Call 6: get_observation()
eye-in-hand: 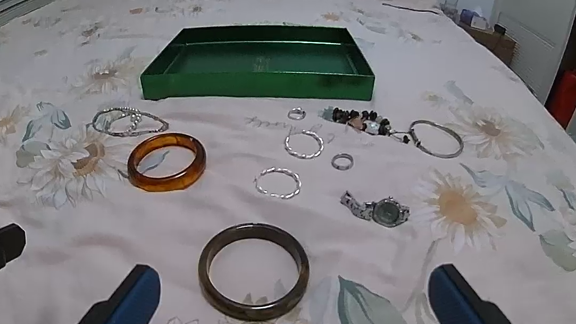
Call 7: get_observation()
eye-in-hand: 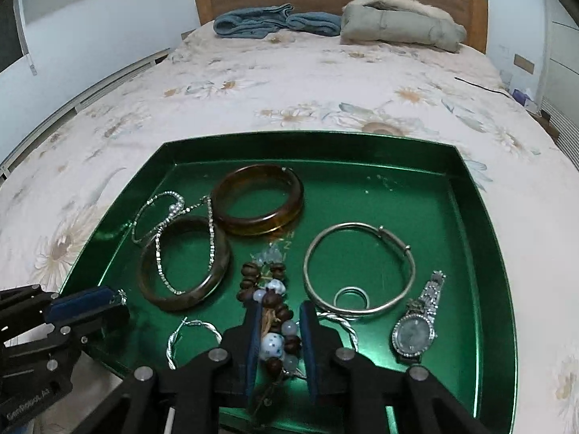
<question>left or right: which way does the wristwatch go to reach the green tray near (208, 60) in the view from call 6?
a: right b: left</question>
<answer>b</answer>
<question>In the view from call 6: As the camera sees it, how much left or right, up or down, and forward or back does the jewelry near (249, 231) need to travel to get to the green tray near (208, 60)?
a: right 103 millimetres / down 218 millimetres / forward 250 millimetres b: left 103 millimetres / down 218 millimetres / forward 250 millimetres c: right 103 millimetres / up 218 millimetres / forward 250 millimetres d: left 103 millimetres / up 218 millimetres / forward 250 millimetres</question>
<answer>d</answer>
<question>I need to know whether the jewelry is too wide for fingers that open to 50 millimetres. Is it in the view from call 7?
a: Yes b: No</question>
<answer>a</answer>
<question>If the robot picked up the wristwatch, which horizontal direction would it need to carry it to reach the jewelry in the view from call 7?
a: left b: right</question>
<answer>a</answer>
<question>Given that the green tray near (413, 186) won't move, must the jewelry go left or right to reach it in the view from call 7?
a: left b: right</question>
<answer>b</answer>
